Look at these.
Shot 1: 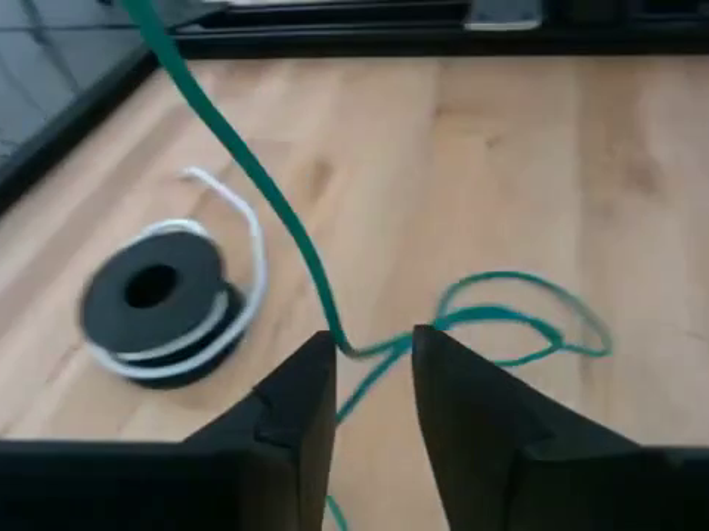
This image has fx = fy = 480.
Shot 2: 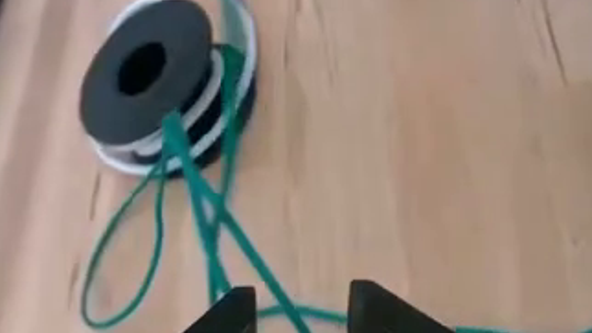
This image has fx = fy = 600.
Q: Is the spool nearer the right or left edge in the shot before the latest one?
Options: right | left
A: left
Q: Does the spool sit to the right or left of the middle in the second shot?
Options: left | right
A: left
